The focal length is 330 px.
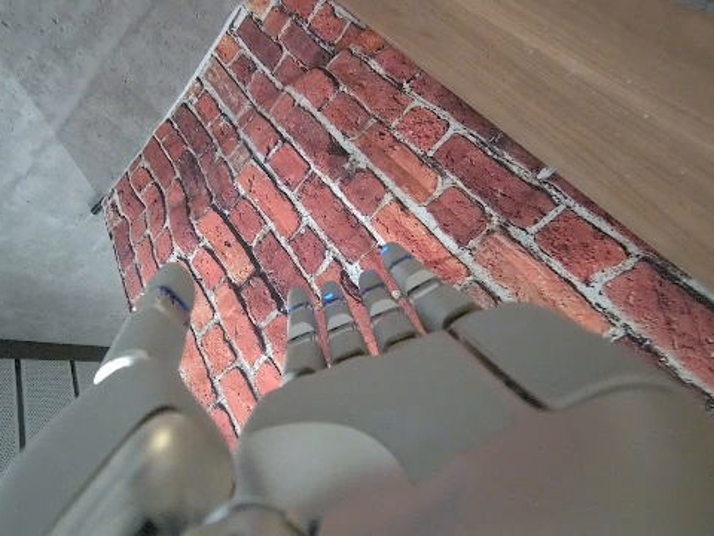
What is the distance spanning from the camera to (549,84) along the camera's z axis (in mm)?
389

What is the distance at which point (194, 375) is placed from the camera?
624 mm

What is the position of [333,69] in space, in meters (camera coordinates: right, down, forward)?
(-0.051, -0.359, 0.658)

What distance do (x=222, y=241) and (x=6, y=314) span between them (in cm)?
100.7

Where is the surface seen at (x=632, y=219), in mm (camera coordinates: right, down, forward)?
(304, -49, 429)

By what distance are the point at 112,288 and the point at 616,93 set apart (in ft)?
4.814

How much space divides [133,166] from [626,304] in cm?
111.6

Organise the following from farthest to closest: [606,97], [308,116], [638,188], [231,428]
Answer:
1. [308,116]
2. [231,428]
3. [638,188]
4. [606,97]

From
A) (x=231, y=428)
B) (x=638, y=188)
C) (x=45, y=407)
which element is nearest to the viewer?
(x=638, y=188)

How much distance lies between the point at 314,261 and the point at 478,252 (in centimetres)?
26.6

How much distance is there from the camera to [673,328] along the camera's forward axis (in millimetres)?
411

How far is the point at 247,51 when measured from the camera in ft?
2.721

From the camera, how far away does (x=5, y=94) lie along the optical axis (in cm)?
63.3

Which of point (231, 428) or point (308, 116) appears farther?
point (308, 116)

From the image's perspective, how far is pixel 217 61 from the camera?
2.804 ft

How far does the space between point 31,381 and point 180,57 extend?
118.6 centimetres

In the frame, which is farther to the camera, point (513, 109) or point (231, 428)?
point (231, 428)

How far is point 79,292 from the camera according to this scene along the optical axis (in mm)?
1087

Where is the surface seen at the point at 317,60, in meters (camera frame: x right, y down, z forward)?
(-0.096, -0.436, 0.759)

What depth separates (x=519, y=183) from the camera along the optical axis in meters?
0.510

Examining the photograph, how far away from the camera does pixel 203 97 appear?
0.854 m

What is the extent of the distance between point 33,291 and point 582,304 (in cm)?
148.5

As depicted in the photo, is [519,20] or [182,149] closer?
[519,20]
